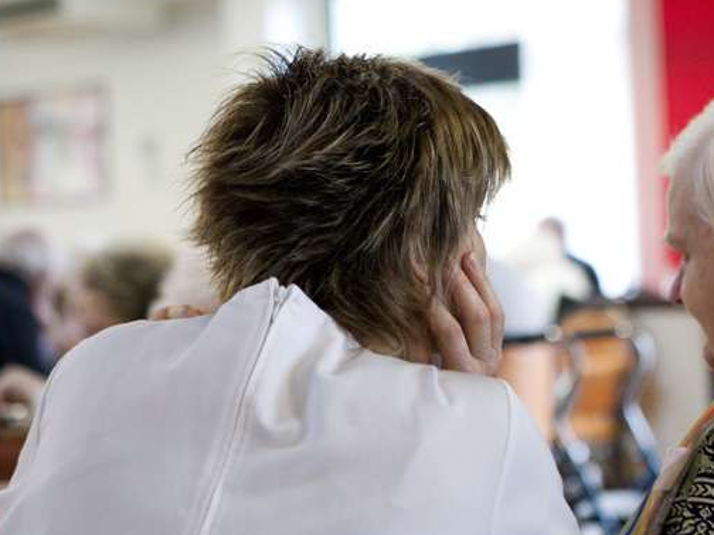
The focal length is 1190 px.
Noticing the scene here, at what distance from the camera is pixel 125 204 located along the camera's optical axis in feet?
30.7

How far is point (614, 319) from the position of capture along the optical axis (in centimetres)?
522

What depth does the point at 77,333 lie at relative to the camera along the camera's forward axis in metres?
5.05

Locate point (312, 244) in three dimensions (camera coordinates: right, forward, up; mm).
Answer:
(-38, 1036, 20)

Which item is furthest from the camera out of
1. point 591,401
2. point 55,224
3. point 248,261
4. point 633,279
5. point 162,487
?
point 55,224

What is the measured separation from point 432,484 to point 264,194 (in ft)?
1.01

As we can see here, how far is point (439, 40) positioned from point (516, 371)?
5099mm

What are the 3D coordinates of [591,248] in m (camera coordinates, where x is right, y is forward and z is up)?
(1.53, 7.70, 0.13)

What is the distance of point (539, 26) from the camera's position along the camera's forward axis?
779cm

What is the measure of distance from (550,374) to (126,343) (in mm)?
2963

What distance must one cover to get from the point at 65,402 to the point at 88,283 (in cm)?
250

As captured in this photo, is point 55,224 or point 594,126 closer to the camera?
point 594,126

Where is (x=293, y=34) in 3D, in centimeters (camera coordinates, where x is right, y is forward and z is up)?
(-44, 846, 164)

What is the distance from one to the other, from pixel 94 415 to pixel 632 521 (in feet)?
2.01

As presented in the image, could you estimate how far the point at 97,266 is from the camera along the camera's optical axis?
11.4ft

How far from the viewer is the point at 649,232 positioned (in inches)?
288

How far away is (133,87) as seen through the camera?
933 cm

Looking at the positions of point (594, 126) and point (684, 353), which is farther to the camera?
point (594, 126)

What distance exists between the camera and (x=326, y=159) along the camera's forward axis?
1.02 m

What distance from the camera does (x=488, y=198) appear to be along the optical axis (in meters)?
1.10

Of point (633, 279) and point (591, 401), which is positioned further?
point (633, 279)

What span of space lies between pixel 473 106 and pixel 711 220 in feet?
1.48

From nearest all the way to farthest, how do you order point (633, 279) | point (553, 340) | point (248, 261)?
point (248, 261), point (553, 340), point (633, 279)
